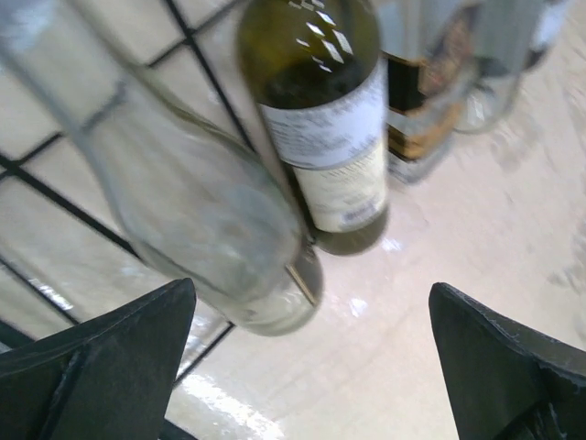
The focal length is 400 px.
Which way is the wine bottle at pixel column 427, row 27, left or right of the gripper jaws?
Right.
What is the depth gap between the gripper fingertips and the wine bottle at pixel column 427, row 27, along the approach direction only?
14.2 centimeters.
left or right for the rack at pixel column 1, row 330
Left.
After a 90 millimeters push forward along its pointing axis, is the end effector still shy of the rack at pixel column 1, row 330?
No.
